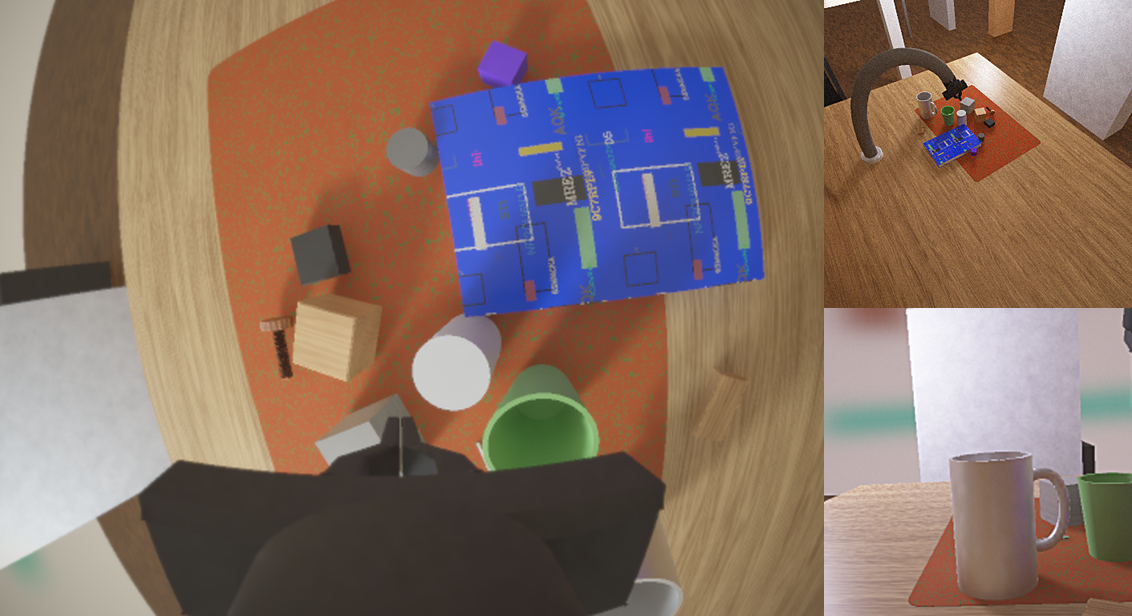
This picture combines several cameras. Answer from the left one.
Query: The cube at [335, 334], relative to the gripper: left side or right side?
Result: Left
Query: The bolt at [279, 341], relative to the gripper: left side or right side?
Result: Left
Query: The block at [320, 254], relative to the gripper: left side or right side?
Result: Left
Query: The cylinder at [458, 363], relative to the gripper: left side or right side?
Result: Right
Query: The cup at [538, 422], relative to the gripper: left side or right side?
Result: Right
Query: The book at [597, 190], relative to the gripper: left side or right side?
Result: Right
